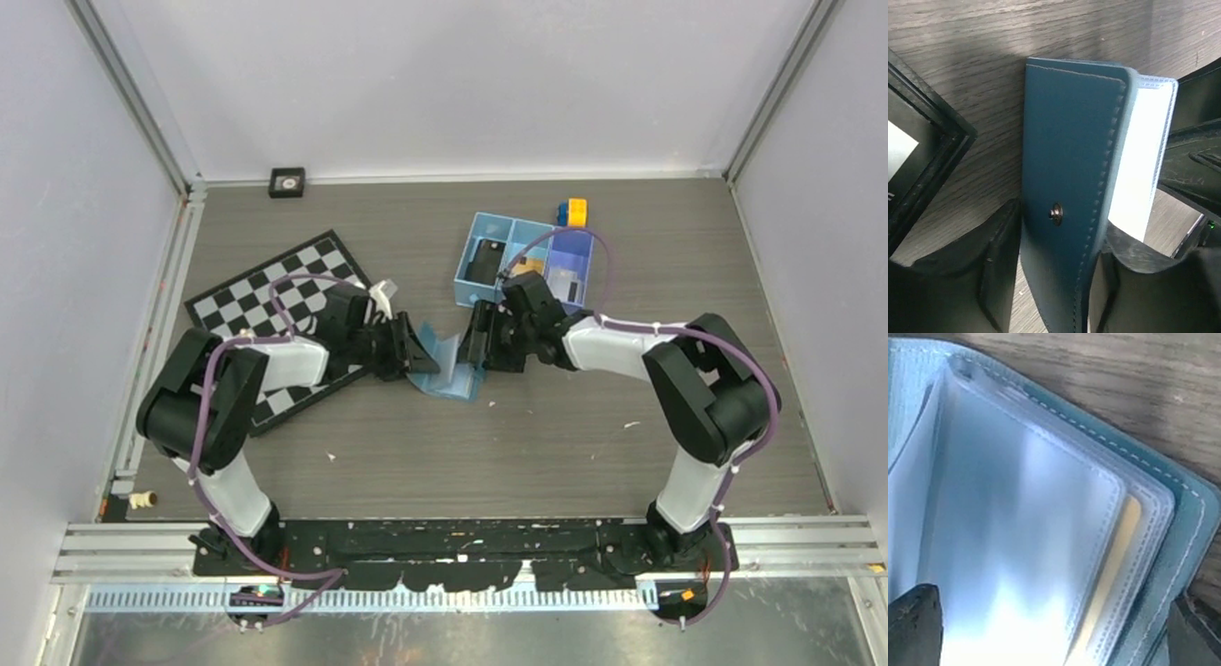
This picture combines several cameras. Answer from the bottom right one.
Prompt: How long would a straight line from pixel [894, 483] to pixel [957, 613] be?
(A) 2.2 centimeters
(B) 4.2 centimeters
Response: (B)

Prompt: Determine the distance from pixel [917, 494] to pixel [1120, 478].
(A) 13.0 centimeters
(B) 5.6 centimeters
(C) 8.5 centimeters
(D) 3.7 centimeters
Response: (B)

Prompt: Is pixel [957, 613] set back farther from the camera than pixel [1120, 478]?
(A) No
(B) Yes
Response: (B)

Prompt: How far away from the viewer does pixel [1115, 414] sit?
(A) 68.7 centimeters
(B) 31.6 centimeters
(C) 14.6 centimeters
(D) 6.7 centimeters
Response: (C)

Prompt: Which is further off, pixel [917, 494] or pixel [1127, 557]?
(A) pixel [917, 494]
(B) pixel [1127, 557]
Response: (A)

